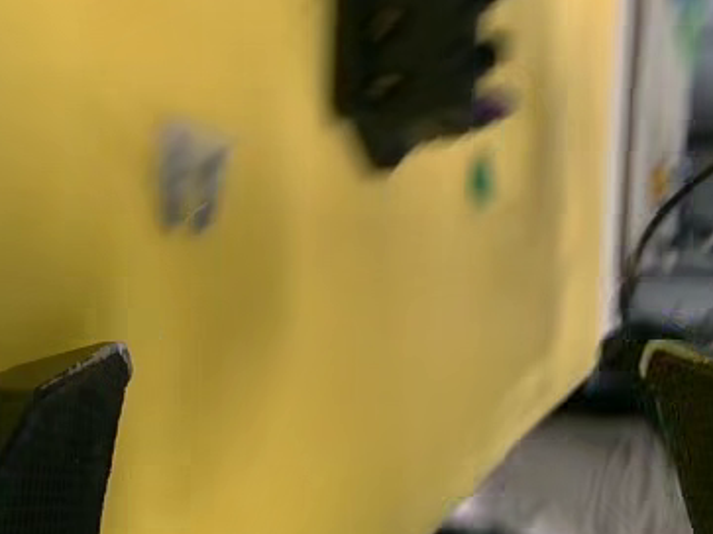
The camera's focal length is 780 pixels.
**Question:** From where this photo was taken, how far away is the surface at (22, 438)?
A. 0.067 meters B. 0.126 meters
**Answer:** A

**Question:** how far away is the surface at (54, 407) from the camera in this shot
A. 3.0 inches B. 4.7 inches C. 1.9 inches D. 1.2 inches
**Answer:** A

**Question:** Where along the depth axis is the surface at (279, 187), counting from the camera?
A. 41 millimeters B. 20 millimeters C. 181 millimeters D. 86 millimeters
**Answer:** C

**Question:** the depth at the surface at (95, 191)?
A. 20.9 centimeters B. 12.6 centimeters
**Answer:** B

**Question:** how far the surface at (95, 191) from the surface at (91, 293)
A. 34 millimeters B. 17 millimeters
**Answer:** B

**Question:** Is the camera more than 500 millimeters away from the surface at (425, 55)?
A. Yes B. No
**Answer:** B

